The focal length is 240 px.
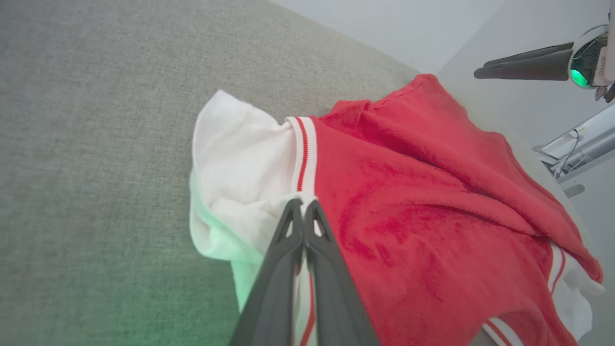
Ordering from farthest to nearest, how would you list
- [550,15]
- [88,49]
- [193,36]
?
1. [550,15]
2. [193,36]
3. [88,49]

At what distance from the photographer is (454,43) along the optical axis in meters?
0.62

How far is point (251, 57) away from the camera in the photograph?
0.19 meters

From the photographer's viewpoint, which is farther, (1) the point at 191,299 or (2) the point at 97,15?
(2) the point at 97,15

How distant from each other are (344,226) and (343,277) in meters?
0.08

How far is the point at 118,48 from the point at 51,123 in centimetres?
6.4

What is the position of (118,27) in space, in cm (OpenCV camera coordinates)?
(-12.4, -9.2, 15.0)

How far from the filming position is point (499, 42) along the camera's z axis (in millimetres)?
686

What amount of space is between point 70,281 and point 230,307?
0.06 meters

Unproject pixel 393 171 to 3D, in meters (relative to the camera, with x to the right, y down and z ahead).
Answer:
(0.068, 0.004, 0.184)

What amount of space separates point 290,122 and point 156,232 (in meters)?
0.09

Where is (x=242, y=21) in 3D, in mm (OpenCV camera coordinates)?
(-58, -135, 216)

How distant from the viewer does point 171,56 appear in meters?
0.15

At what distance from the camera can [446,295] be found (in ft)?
0.48

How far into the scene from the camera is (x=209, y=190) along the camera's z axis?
111 mm

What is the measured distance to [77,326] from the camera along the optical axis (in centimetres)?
8.0

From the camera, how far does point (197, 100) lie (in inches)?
5.68

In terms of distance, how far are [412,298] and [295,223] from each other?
0.10 meters

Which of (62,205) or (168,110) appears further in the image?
(168,110)

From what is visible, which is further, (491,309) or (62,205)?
(491,309)

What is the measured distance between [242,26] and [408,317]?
25.3 cm

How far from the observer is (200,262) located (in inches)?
4.14

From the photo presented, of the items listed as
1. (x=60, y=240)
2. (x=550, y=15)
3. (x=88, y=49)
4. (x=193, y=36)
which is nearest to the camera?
(x=60, y=240)
